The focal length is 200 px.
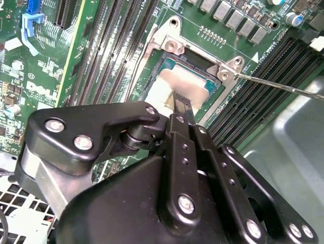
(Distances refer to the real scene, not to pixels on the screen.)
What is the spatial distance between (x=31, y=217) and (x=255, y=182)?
25.1 cm

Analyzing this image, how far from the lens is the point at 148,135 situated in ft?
0.37

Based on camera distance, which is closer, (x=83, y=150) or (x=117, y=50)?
(x=83, y=150)

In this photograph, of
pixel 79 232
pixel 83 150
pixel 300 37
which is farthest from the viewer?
pixel 300 37

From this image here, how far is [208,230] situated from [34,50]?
0.15m

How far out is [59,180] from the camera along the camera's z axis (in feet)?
0.22

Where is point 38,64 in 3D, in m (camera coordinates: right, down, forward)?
(-0.096, -0.043, 0.155)

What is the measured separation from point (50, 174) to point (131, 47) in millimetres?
107

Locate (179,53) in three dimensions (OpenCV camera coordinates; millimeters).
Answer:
(13, -48, 145)

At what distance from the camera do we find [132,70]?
155 millimetres

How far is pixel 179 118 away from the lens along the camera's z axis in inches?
4.96

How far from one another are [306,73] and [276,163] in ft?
0.24

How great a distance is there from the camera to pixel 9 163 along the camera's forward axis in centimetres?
23.9

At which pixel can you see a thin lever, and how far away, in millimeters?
(283, 88), 110 millimeters

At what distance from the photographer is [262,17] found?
133 mm

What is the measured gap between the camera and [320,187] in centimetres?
12.8

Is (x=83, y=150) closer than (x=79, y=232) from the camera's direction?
No

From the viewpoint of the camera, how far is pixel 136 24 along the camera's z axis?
136mm
